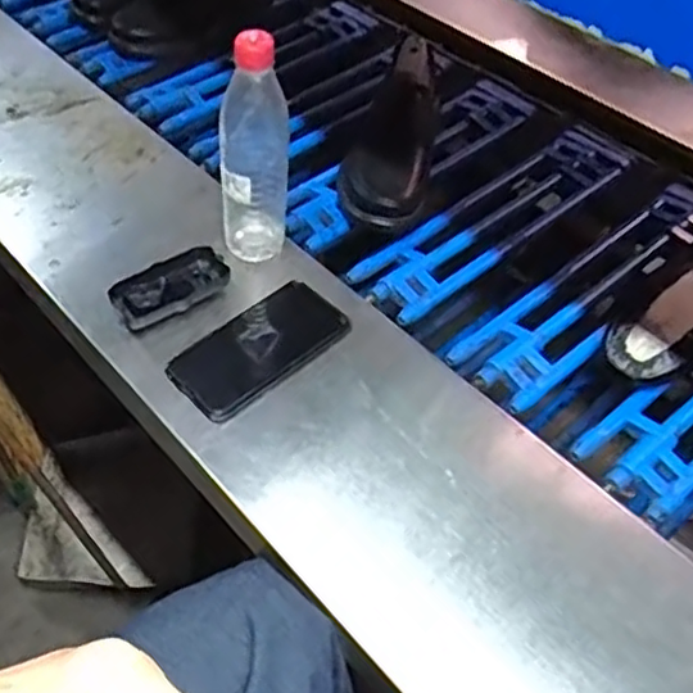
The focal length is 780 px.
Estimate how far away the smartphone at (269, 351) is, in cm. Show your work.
Opposite edges: (187, 398), (326, 299)
Real size across the view ~ 15.3 cm
Size in the image = sqrt((326 - 187)**2 + (398 - 299)**2) = 171 px
Depth = focal length * real size / size in the image = 780 * 15.3 / 171 = 69.8 cm
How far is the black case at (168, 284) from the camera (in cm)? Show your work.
Opposite edges: (118, 314), (223, 261)
Real size across the view ~ 11.1 cm
Size in the image = sqrt((223 - 118)**2 + (314 - 261)**2) = 118 px
Depth = focal length * real size / size in the image = 780 * 11.1 / 118 = 73.4 cm
